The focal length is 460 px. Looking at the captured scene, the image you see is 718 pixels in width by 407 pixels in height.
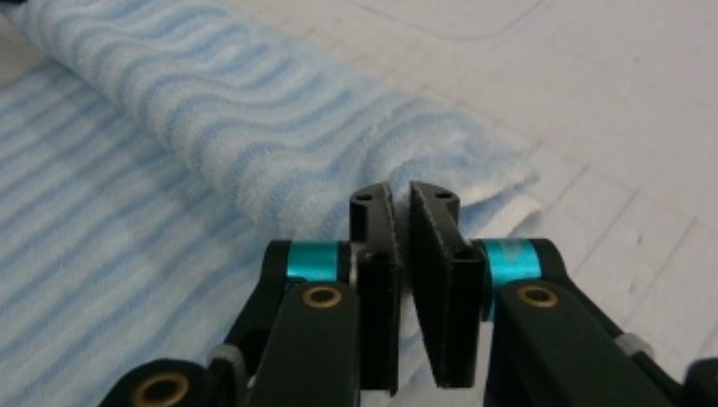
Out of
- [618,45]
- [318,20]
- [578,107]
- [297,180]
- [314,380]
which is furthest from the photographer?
[318,20]

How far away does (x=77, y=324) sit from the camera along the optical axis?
0.515 ft

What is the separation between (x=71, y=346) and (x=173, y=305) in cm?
3.5

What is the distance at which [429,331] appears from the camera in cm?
8.6

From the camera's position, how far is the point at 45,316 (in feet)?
0.525

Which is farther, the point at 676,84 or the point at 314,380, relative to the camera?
the point at 676,84

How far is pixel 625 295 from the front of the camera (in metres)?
0.145

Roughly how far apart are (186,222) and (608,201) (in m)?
0.157

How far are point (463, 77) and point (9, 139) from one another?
0.220m

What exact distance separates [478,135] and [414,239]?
0.291 feet

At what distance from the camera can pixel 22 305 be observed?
6.44 inches

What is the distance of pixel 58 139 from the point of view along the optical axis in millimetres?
217

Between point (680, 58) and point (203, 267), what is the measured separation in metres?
0.222

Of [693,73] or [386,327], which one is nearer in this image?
[386,327]

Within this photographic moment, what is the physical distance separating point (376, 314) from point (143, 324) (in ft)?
0.359

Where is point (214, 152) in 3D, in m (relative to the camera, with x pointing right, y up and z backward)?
(-0.055, 0.019, -0.174)

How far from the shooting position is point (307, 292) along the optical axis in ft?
0.230

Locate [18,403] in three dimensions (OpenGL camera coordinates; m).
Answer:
(-0.107, -0.063, -0.142)

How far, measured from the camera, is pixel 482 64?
21.8 cm

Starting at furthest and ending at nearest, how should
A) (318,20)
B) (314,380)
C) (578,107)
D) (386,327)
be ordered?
(318,20)
(578,107)
(386,327)
(314,380)

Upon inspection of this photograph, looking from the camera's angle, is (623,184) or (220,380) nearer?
(220,380)

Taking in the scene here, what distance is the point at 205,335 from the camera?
0.150 metres

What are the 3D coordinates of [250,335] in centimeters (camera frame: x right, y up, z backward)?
(-1.6, -2.0, -6.9)
